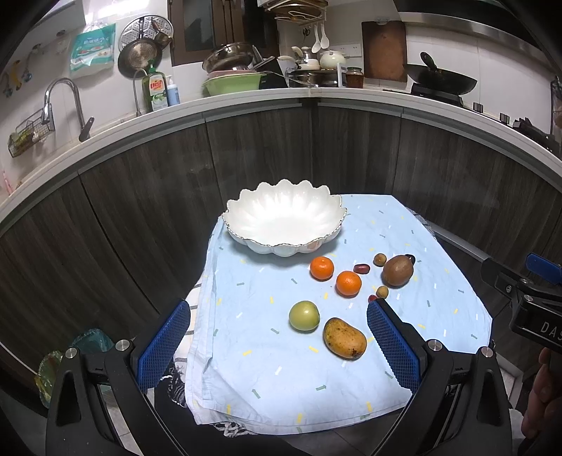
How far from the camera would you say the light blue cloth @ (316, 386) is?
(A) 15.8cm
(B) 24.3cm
B
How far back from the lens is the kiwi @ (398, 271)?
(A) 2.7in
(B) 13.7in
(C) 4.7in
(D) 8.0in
B
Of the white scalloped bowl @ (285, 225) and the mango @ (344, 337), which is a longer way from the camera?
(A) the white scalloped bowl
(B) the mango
A
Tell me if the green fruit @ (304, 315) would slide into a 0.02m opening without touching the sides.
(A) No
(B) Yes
A
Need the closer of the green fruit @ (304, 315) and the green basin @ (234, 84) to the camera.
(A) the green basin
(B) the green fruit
B
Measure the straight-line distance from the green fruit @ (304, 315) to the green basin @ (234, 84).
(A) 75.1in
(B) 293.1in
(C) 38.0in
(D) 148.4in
C
